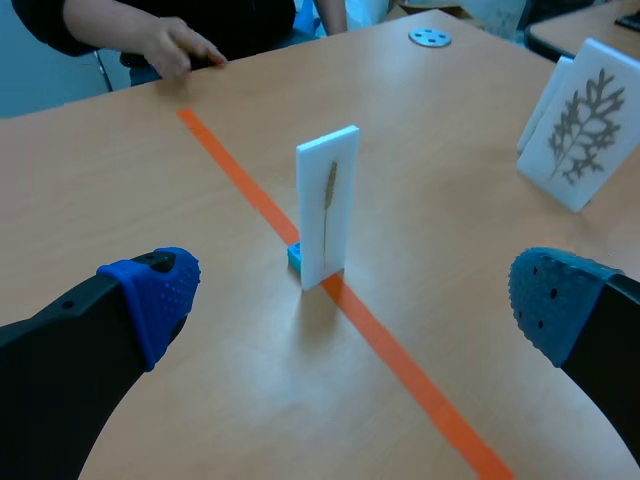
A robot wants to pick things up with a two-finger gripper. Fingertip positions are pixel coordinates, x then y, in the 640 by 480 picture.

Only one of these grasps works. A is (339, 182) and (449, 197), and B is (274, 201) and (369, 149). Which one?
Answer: B

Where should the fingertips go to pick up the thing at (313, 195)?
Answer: [[288, 193], [362, 158]]

